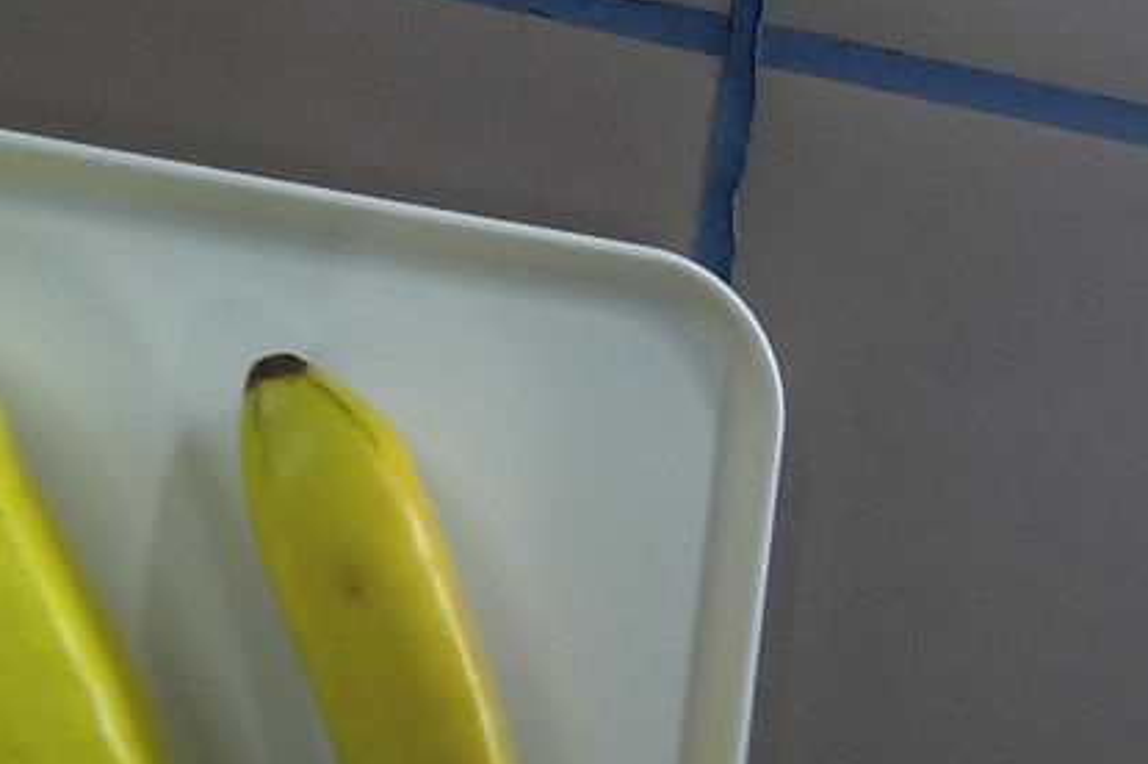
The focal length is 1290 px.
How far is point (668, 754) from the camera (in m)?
0.27
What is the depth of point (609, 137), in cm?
28.5
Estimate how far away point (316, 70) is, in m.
0.27
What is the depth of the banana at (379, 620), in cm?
22.9
